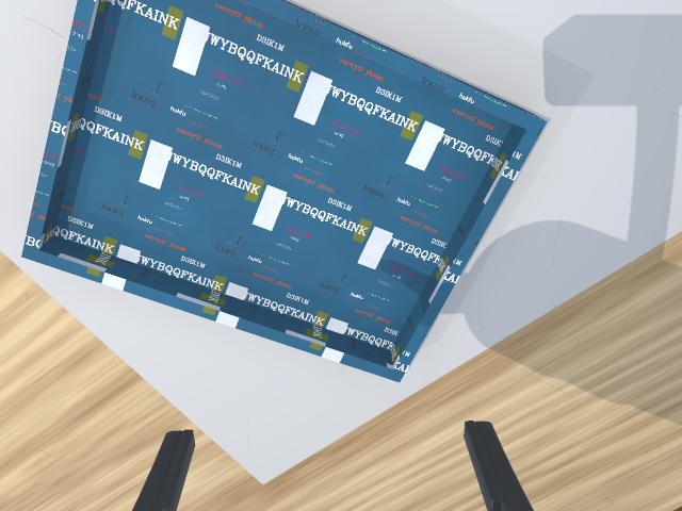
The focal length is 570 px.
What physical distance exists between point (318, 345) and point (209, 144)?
125mm

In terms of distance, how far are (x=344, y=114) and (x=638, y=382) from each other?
26.1 centimetres

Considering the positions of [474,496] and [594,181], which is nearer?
[594,181]

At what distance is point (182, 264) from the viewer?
32.1 centimetres

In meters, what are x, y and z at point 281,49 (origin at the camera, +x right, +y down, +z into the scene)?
(-0.029, -0.100, 0.276)

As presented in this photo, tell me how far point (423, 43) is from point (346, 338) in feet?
0.56

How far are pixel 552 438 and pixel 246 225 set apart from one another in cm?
25.4

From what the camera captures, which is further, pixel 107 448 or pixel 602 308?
pixel 107 448

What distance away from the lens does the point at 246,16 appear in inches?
10.60

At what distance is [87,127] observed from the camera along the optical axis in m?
0.29

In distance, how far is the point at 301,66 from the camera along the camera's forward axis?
280 millimetres

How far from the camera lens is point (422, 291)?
334 mm

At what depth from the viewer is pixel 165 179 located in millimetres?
301

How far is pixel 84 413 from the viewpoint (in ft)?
1.21

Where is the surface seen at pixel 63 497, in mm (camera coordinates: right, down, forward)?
(-193, 168, 397)

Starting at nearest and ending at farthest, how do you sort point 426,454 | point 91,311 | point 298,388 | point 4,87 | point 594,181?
point 4,87
point 594,181
point 91,311
point 298,388
point 426,454

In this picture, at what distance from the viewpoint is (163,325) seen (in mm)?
341
